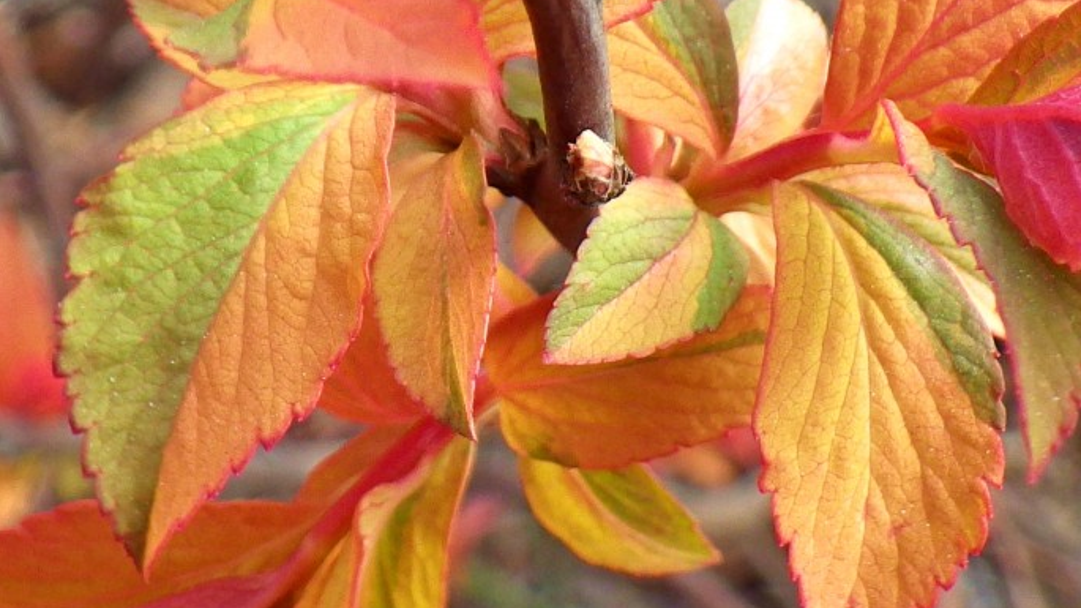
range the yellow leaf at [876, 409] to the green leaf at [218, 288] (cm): 3.5
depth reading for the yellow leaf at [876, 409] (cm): 11.1
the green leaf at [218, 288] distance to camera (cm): 10.5
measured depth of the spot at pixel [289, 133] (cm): 10.8
